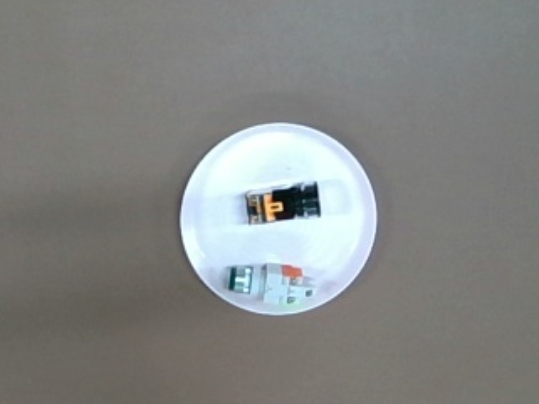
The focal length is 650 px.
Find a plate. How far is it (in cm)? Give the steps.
Location: (276, 155)
Endpoints: (210, 151), (347, 288)
Span in pixels = √((347 - 210)² + (288 - 151)²) = 194 px
Actual span ≈ 18.6 cm
Depth = focal length · actual span / span in pixels = 650 · 18.6 / 194 = 62.3 cm
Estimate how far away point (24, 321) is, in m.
0.667
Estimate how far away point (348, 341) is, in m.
0.654
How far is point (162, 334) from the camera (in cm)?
66.3
